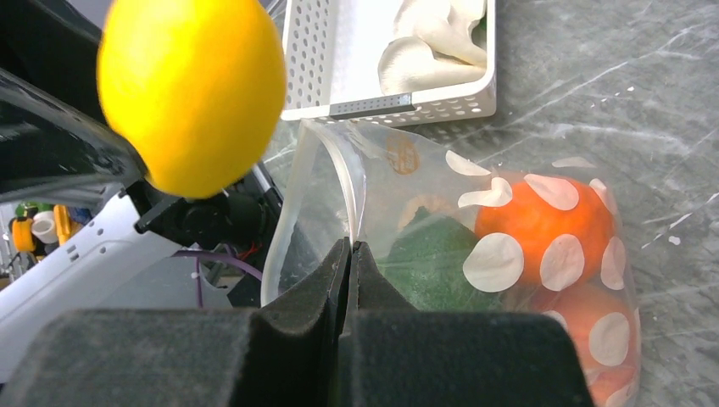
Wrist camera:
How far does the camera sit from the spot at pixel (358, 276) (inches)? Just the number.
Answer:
4.0
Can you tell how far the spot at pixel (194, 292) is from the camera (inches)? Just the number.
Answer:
19.1
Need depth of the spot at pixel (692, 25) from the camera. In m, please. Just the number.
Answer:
0.295
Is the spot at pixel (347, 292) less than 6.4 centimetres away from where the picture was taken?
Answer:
no
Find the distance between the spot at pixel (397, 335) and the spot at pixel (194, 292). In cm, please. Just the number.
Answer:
51.9
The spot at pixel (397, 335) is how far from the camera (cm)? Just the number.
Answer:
3.2
